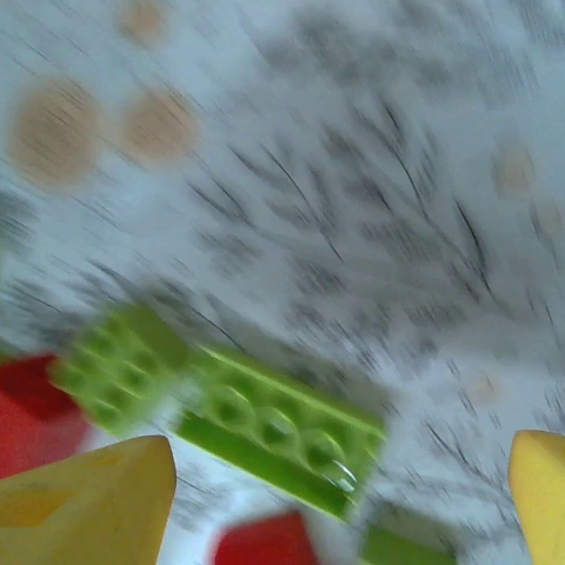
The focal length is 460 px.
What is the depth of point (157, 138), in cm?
16.0
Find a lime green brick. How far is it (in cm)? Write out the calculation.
Position in the image: (292, 436)
Edge pixels: (203, 395), (369, 474)
Apparent size = sqrt((369 - 203)^2 + (474 - 395)^2) = 184 px
Actual size: about 5.9 cm
Distance from the camera = focal length * actual size / apparent size = 460 * 5.9 / 184 = 14.8 cm
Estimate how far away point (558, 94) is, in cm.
13.6
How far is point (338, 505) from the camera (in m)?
0.140
